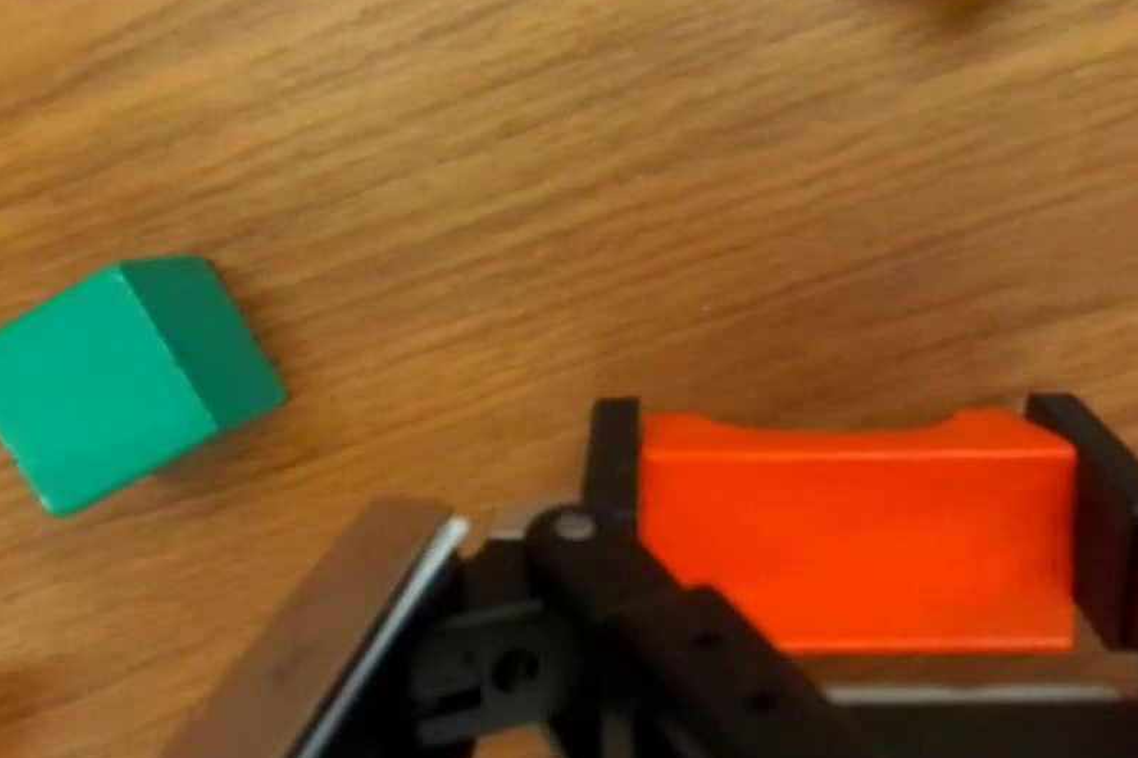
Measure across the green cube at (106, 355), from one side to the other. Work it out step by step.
Real size ≈ 2.8 cm
Opposite edges: (68, 288), (168, 463)
Size in pixels = √((168 − 68)² + (463 − 288)²) = 202 px
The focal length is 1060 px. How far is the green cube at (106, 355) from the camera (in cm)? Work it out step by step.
Distance = focal length × real size ÷ size in pixels = 1060 × 2.8 ÷ 202 = 14.7 cm
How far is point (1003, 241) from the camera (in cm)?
17.4
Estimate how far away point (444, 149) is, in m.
0.177
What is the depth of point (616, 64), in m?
0.174
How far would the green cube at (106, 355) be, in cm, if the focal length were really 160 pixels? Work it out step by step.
Distance = focal length × real size ÷ size in pixels = 160 × 2.8 ÷ 202 = 2.2 cm
